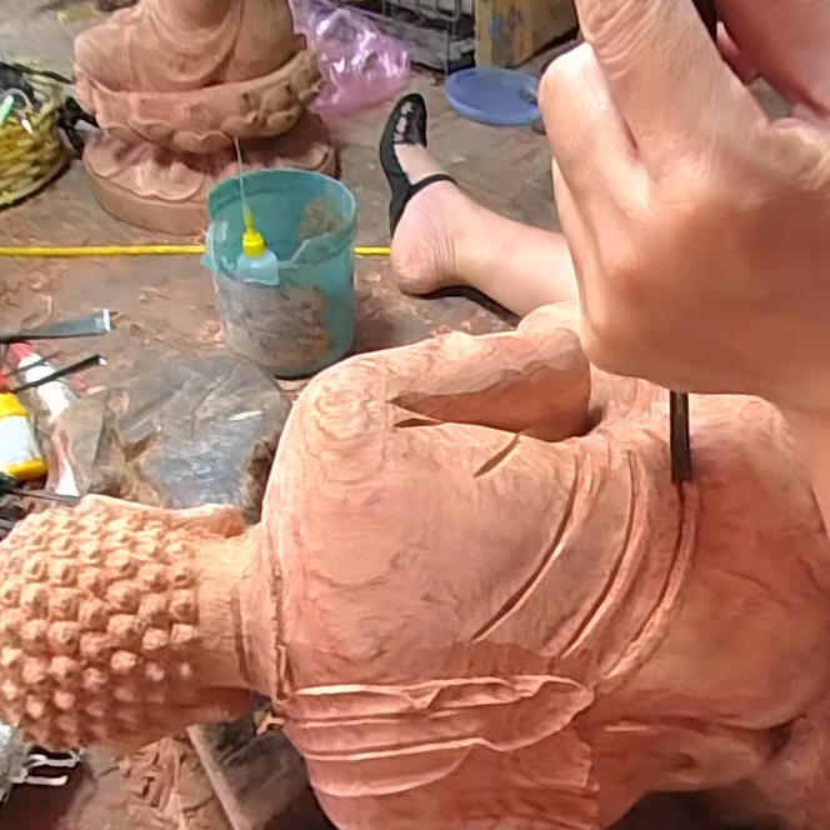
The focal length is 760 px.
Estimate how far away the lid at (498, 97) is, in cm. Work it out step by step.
Edges: (444, 94), (537, 94)
Real span ≈ 11.8 cm
Span in pixels = 537 − 444 = 93 px
Depth = focal length × real span ÷ span in pixels = 760 × 11.8 ÷ 93 = 96.4 cm
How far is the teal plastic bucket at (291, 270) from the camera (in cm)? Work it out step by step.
Edges: (279, 168), (279, 378)
Real span ≈ 16.1 cm
Span in pixels = 378 − 168 = 210 px
Depth = focal length × real span ÷ span in pixels = 760 × 16.1 ÷ 210 = 58.3 cm
